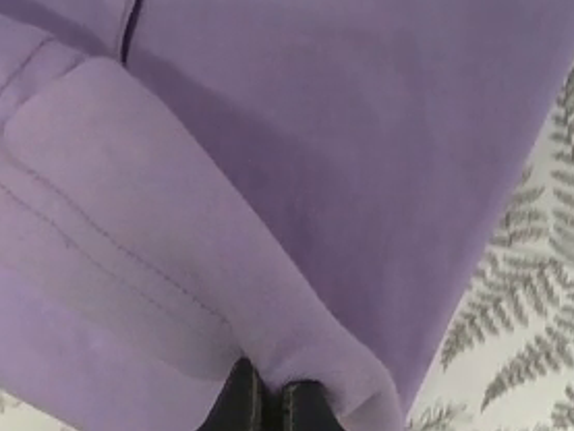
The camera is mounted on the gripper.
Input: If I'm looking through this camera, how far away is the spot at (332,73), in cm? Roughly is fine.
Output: around 22 centimetres
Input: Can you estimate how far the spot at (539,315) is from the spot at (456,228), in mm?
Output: around 38 millimetres
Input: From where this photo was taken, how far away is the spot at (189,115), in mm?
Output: around 231 millimetres
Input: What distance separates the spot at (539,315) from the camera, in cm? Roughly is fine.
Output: around 23 centimetres
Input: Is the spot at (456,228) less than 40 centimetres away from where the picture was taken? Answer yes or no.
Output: yes
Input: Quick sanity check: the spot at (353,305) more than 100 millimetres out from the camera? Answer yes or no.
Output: yes
